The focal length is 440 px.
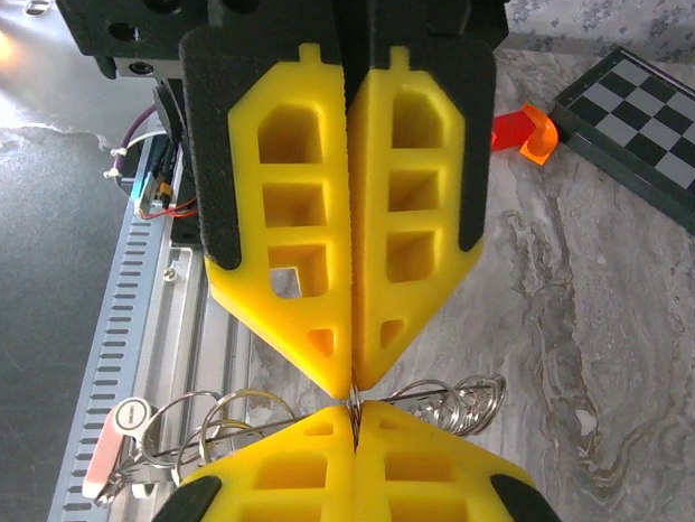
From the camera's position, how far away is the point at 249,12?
0.072 metres

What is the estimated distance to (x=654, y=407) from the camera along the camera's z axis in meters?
0.389

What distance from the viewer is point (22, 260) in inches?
15.38

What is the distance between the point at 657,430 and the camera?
379 millimetres

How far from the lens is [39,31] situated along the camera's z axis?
53.9 centimetres

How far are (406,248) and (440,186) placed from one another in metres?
0.015

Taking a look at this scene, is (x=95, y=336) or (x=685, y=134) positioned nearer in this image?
(x=95, y=336)

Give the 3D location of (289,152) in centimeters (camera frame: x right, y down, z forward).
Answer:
(-1.1, -2.1, 8.6)

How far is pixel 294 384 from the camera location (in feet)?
1.193

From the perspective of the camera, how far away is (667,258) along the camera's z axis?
1.563 feet

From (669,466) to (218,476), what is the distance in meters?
0.443

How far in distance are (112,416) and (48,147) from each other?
0.307 meters

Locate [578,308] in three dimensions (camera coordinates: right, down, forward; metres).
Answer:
(0.230, 0.047, 0.432)

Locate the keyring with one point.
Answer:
(438, 402)

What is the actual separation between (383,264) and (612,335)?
1.400ft

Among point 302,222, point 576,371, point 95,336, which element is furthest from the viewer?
point 576,371

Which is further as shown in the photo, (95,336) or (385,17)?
(95,336)

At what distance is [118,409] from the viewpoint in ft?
1.024
